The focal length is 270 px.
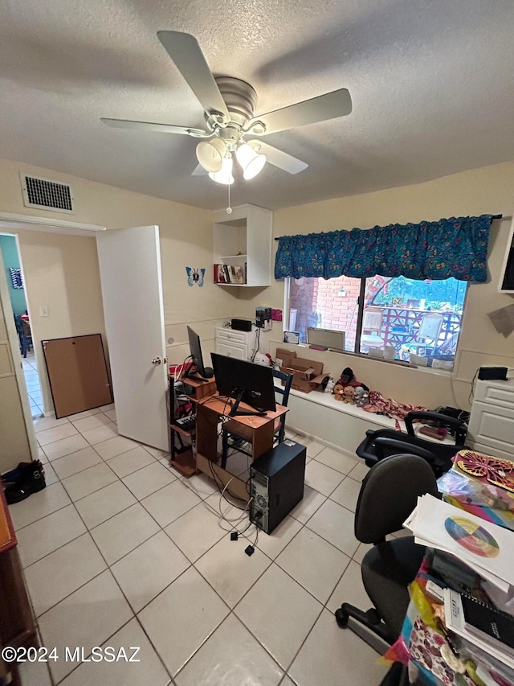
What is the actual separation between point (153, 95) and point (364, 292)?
2.33 metres

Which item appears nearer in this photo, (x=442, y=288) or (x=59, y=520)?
(x=59, y=520)

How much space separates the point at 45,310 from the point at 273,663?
3.69 metres

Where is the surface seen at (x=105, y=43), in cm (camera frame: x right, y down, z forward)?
(-56, -112, 99)

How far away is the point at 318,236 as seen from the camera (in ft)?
9.59

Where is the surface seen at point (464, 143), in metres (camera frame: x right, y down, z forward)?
(1.26, -1.21, 1.62)

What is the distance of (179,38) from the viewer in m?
0.74

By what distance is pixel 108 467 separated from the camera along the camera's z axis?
2.41 metres

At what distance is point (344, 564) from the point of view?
1.63m

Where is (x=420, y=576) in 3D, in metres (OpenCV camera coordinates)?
(0.50, 0.71, 0.82)

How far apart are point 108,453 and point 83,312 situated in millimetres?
1836

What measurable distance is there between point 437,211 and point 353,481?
240 cm

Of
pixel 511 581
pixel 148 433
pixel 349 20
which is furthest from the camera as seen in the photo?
pixel 148 433

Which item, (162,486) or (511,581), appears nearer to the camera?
(511,581)

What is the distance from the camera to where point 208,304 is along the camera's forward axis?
12.0ft

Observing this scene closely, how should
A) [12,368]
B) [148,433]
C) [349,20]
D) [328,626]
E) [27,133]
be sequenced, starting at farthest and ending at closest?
[148,433] → [12,368] → [27,133] → [328,626] → [349,20]

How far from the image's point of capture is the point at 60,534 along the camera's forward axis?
1.78 metres

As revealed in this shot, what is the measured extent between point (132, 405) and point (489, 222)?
11.3ft

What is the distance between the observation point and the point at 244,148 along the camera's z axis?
1.24m

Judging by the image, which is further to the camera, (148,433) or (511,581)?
(148,433)

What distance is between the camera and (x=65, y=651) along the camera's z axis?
1226 mm

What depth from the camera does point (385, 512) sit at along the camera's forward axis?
1161 mm

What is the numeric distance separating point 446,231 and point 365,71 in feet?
5.07
